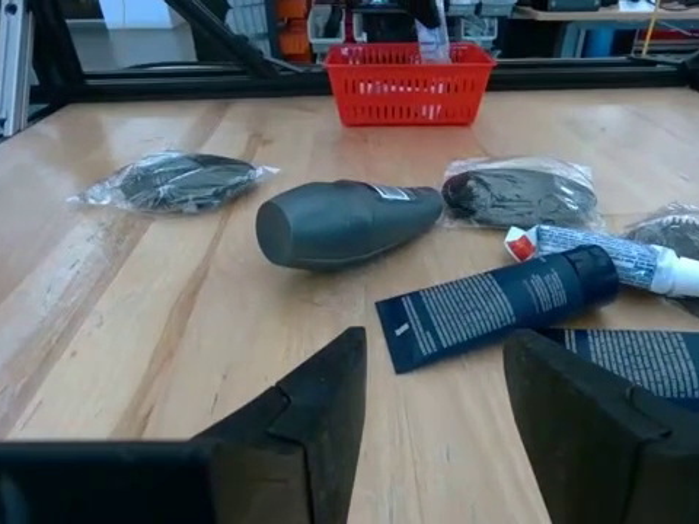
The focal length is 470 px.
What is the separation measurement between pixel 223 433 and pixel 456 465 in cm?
12.2

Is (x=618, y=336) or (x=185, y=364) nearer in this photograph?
(x=618, y=336)

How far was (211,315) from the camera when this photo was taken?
0.762ft

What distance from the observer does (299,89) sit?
55.9 cm

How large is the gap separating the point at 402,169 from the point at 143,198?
0.612 feet

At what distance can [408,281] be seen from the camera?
24.9 cm

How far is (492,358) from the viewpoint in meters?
0.201

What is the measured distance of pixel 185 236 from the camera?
0.297 meters

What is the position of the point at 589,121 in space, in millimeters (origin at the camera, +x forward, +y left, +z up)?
(461, -242, 142)

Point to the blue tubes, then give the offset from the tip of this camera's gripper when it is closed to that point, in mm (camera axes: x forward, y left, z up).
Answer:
(503, 306), offset (90, -46, 0)

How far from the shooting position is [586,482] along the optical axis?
0.068 m

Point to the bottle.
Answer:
(342,221)

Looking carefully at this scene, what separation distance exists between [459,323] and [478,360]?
0.062 feet

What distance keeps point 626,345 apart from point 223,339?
6.66 inches

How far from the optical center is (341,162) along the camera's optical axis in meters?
0.390

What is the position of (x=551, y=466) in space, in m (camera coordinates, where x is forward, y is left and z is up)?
(0.080, -0.035, -0.036)

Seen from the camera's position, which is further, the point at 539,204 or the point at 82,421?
the point at 539,204

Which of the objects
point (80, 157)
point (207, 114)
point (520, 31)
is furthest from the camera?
point (520, 31)

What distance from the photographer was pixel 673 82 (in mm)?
558
